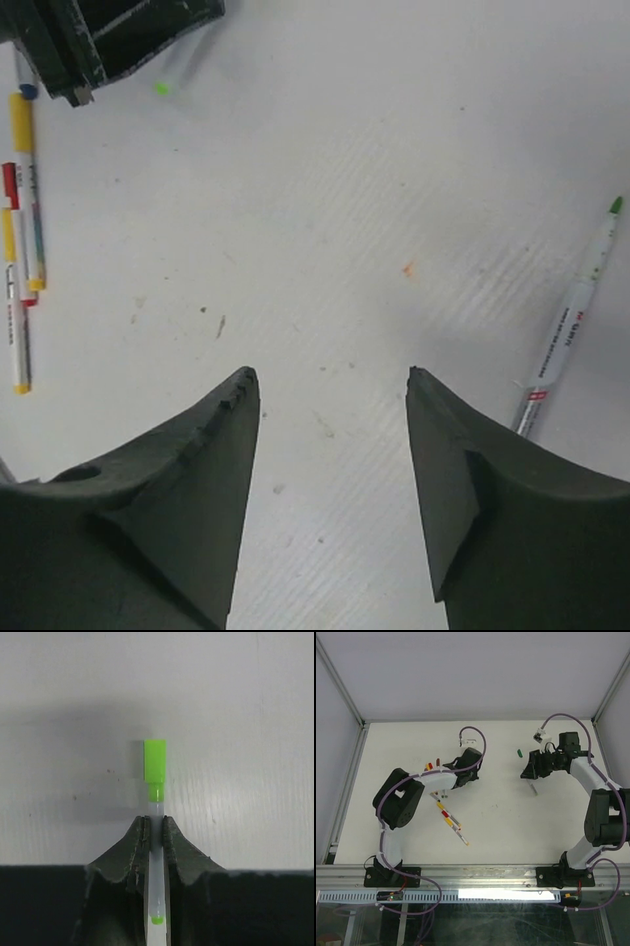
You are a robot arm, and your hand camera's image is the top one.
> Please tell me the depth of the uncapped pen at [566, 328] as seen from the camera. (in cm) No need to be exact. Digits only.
21
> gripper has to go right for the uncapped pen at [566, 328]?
Yes.
